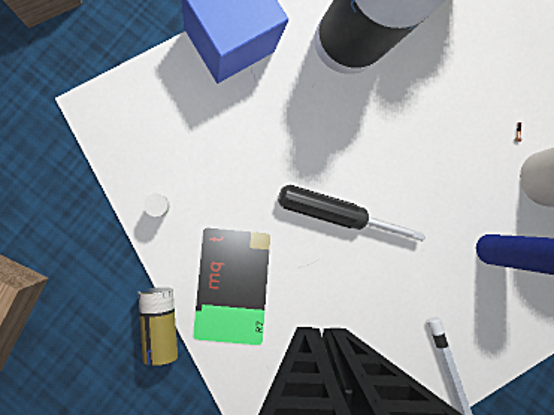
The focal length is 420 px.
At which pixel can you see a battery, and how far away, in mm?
[157,326], 300 mm

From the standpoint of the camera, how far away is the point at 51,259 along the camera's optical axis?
0.312 meters

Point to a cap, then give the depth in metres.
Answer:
[157,205], 0.301 metres

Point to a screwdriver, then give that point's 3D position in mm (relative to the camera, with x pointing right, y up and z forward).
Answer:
[338,211], at (44, -2, 334)

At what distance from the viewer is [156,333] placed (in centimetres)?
30.0

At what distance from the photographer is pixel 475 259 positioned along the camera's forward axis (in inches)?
14.72

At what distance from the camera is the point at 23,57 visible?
1.016 feet

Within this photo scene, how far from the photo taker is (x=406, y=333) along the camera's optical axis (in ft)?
1.187

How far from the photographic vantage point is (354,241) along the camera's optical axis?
35.6 cm

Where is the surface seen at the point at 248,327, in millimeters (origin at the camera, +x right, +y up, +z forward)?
(-24, -92, 337)

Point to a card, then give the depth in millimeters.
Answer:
(232,287), 336 millimeters

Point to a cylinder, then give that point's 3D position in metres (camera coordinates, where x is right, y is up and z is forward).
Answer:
(538, 254), at (0.169, -0.029, 0.312)

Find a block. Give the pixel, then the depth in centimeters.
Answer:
(233, 18), 28.0 centimeters

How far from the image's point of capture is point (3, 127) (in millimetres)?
306

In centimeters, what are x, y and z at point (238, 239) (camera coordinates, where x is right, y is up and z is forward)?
(-3.3, -2.5, 33.7)

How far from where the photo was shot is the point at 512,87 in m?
0.385
